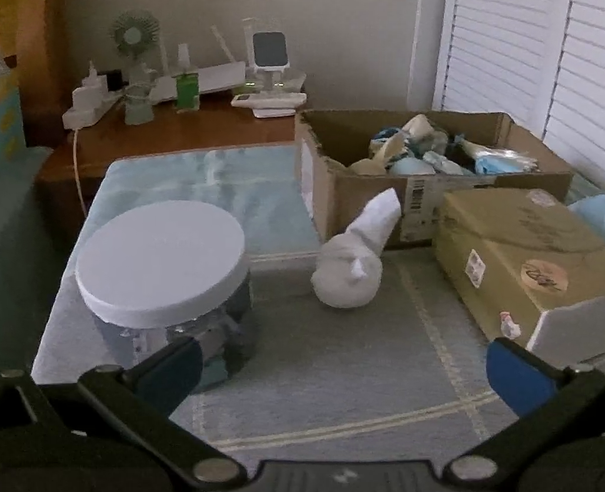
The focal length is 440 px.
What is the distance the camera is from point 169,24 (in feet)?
2.823

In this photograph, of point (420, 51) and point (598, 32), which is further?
point (420, 51)

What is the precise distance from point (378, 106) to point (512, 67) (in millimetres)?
425

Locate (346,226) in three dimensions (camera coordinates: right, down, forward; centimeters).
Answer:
(3.2, -1.4, 32.1)

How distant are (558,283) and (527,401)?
0.141 metres

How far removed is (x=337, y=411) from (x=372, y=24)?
3.097 ft

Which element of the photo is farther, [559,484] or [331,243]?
[331,243]

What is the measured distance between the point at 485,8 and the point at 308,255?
2.356 ft

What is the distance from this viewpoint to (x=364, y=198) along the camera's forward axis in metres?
0.308

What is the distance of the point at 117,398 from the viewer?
0.268ft

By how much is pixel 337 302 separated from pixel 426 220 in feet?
0.350

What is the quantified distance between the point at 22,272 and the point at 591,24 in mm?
875

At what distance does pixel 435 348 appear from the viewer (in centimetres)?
26.0

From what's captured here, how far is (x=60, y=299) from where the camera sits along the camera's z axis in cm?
29.5

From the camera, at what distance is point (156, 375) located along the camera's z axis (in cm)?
10.6

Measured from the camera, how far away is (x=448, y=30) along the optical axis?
0.896 meters

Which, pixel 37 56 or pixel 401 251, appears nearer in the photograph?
pixel 401 251

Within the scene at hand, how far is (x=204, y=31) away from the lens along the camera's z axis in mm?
887

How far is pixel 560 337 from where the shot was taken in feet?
0.695

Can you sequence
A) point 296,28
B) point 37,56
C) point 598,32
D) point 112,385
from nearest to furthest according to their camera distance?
1. point 112,385
2. point 598,32
3. point 37,56
4. point 296,28

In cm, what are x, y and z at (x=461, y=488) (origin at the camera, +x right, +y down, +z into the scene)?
(2.3, 3.6, 5.5)

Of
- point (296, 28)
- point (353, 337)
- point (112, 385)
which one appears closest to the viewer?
point (112, 385)

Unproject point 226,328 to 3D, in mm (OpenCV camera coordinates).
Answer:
(-41, 43, 229)
